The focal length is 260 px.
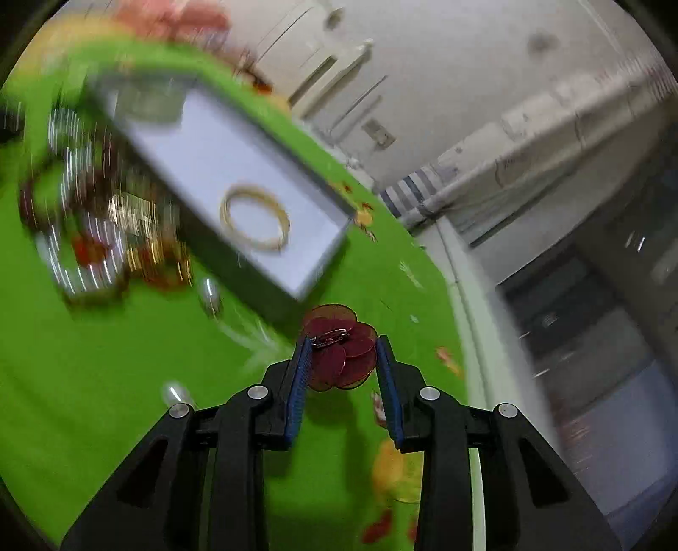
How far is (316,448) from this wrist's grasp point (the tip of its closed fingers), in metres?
0.07

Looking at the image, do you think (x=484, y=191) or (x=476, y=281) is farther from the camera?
(x=484, y=191)

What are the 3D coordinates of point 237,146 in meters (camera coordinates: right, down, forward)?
(-0.116, -0.151, 0.249)

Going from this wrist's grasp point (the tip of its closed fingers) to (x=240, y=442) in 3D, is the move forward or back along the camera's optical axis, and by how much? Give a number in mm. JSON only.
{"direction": "back", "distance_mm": 75}

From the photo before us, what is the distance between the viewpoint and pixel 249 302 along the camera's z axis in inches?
6.25

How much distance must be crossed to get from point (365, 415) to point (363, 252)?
198mm

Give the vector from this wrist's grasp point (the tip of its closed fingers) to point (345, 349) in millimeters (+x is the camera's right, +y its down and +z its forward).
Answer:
(1, -5, -14)

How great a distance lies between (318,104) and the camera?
115.9 cm

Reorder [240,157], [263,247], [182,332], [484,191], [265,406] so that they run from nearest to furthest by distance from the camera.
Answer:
[265,406] → [182,332] → [263,247] → [240,157] → [484,191]

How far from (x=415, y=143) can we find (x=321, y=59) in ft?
2.18

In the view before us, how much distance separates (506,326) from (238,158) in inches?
24.61

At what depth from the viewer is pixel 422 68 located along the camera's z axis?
950 mm

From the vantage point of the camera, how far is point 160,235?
0.397 feet

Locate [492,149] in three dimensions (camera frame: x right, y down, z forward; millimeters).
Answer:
(615, -532, 835)

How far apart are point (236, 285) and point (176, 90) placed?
28.0 cm

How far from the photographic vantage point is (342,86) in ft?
3.56

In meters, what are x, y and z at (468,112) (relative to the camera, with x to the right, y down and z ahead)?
(0.652, -0.864, 1.022)

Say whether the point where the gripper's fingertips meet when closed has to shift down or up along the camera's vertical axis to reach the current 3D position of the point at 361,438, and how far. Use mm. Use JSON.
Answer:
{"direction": "down", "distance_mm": 73}

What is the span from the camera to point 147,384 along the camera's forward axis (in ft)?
0.29

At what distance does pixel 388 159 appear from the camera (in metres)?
1.26

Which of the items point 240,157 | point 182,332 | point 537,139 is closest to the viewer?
point 182,332

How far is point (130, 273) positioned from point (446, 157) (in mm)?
1130

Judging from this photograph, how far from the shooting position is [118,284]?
9.6cm

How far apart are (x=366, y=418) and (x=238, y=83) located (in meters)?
0.60

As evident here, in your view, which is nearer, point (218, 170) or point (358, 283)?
point (218, 170)

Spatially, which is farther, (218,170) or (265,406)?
(218,170)

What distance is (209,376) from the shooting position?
0.378ft
